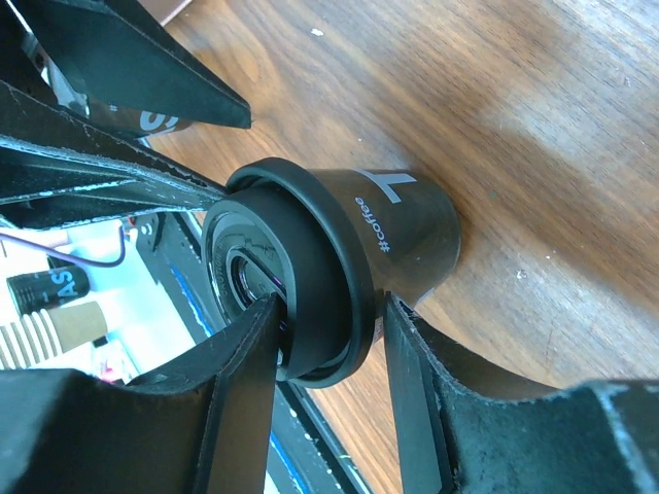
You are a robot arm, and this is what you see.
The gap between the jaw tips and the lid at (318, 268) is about 2.7 cm.
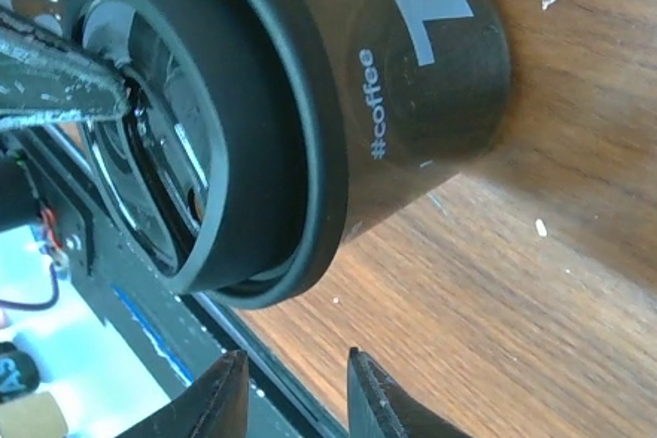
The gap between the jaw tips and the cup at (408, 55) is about 7.6 cm.
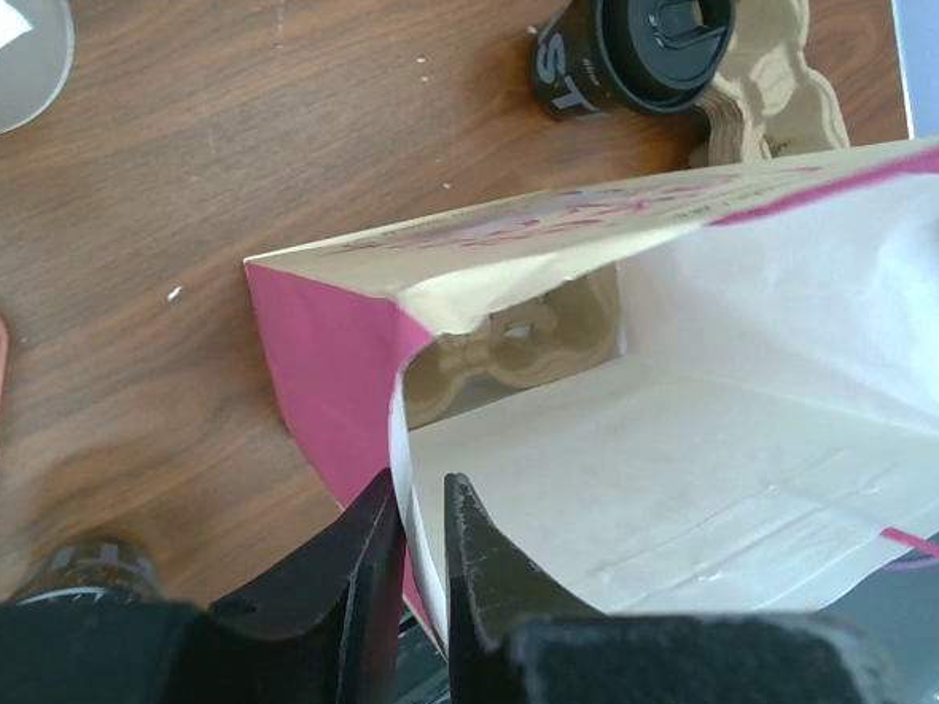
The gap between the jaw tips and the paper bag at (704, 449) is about 19.2 cm.
